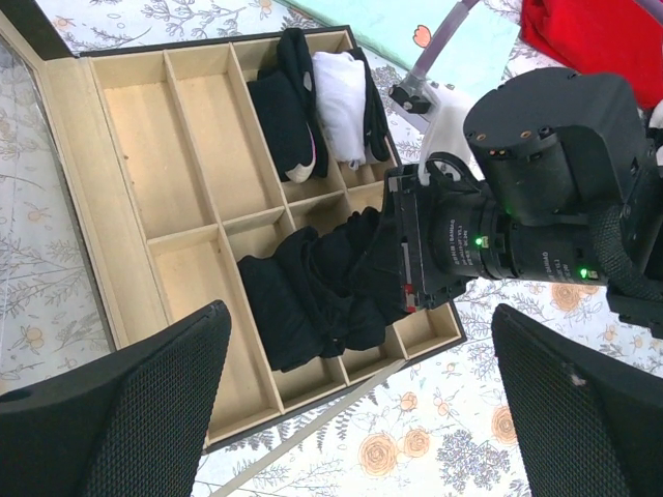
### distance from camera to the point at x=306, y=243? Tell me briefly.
0.362 meters.

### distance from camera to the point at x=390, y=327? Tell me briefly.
0.396 meters.

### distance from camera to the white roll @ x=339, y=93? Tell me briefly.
0.397 meters.

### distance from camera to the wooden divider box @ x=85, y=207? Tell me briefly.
0.339 meters.

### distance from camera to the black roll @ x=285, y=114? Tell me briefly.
0.393 meters.

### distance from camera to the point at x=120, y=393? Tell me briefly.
0.086 meters.

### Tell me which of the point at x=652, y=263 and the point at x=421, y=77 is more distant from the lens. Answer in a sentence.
It would be the point at x=421, y=77.

